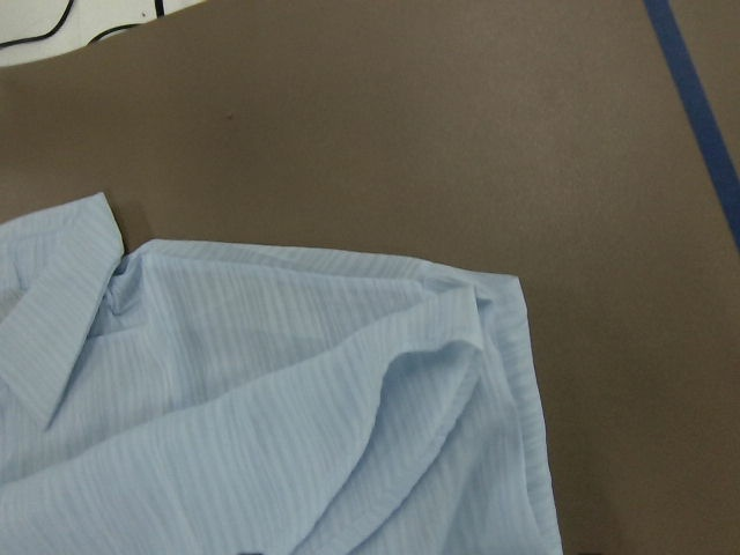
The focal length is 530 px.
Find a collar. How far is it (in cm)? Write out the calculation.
Position in the image: (60, 283)
Edges: (61, 205), (61, 402)
Apparent size = 402 - 205 = 197 px
Real size: about 10.7 cm
Distance = focal length * real size / apparent size = 530 * 10.7 / 197 = 28.8 cm
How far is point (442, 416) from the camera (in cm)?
22.2
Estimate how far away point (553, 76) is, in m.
0.249
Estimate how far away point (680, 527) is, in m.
0.199
